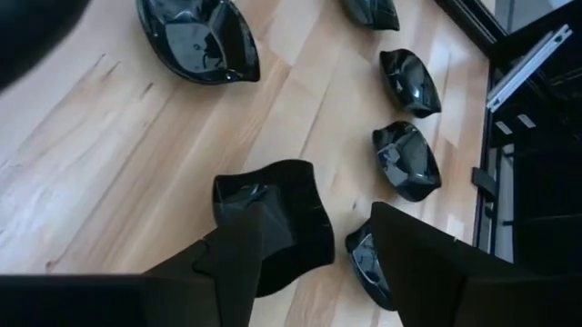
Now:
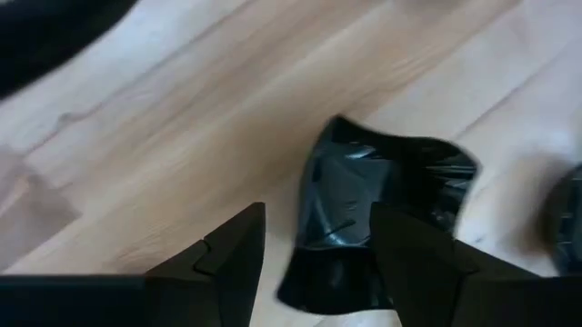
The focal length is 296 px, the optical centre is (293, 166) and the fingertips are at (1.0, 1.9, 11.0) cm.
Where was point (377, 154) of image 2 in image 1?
[263, 185]
